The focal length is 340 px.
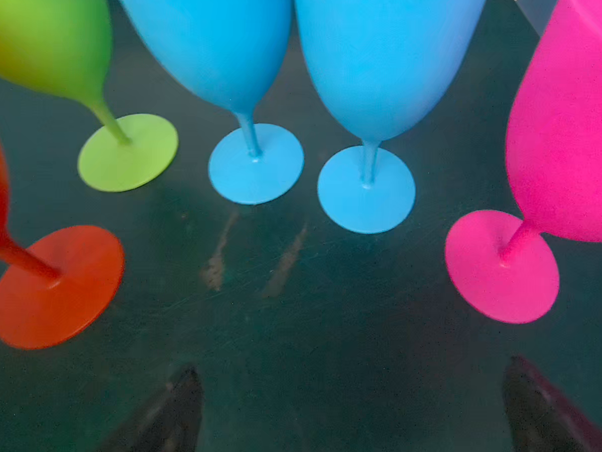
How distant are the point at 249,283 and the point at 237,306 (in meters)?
0.01

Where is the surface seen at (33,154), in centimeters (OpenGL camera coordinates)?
(-21.0, 5.6, -29.5)

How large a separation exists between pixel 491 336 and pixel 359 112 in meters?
0.15

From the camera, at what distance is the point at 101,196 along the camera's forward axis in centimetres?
27.2

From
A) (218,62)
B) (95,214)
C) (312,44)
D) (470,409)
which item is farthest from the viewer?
(95,214)

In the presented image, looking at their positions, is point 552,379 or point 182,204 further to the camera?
point 182,204

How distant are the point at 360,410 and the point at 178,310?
12.2 cm

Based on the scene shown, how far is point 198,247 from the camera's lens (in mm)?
246

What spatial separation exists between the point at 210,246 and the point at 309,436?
4.90 inches

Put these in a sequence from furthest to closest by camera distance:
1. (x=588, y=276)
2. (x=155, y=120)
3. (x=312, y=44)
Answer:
1. (x=155, y=120)
2. (x=588, y=276)
3. (x=312, y=44)

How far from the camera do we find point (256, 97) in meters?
0.19

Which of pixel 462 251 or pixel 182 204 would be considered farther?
pixel 182 204

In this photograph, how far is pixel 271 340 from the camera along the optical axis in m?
0.21

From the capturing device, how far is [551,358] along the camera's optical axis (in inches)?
7.53

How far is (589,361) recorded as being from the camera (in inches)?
7.40

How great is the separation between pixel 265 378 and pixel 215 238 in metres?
0.09

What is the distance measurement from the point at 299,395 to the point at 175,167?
182 millimetres

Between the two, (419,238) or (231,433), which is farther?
(419,238)

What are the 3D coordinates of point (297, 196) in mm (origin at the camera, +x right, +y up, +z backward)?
(-1, 23, -258)

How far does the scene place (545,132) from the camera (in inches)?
4.30

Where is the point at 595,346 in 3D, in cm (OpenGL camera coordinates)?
(17.7, -6.8, -19.1)

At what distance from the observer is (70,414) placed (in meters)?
0.21

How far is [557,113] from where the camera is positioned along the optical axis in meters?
0.10
